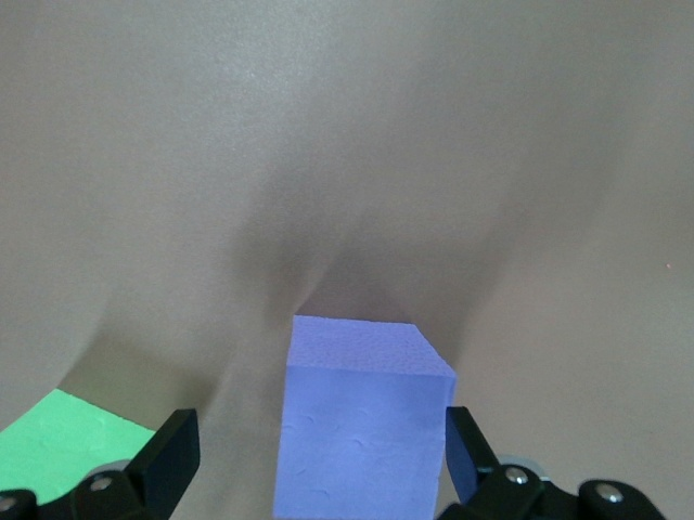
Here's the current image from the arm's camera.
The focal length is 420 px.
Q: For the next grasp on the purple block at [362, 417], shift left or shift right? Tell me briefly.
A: Should be right.
